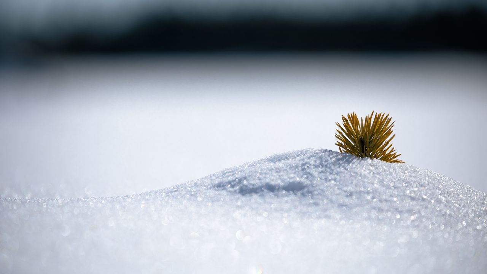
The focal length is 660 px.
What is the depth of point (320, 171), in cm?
57.6
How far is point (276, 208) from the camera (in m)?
0.538
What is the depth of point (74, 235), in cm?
48.8
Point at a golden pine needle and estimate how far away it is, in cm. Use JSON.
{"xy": [368, 137], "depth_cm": 59.9}
